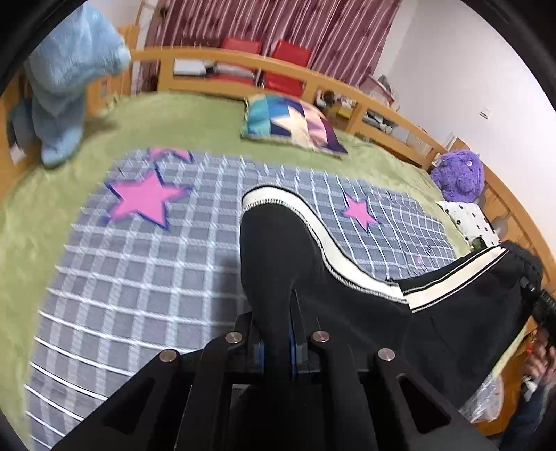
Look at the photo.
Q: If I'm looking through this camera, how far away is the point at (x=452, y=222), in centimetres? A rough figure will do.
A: 81 centimetres.
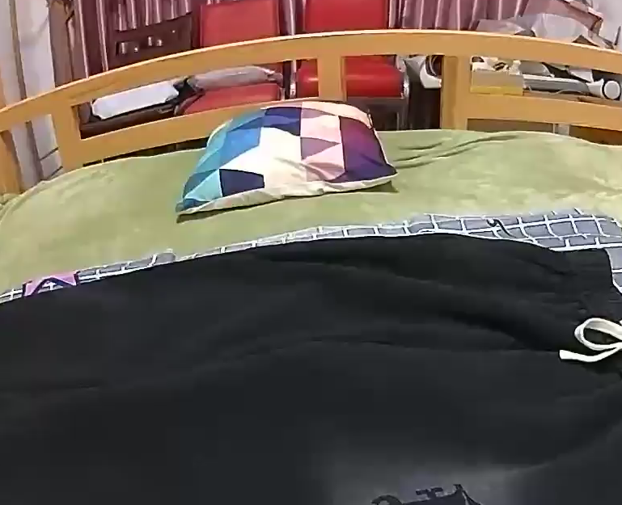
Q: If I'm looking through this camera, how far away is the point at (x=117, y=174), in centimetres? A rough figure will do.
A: 109 centimetres.
